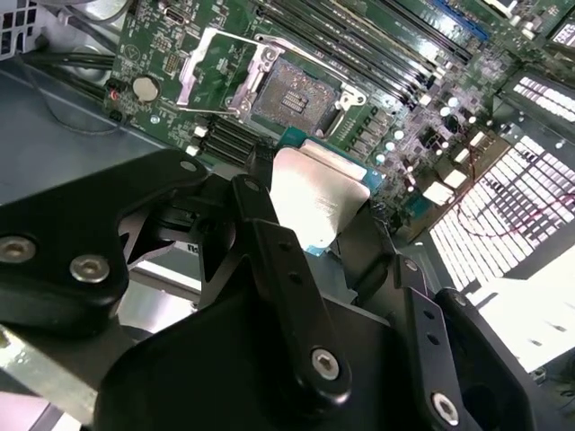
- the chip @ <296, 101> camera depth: 29.5 cm.
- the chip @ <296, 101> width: 5.8 cm.
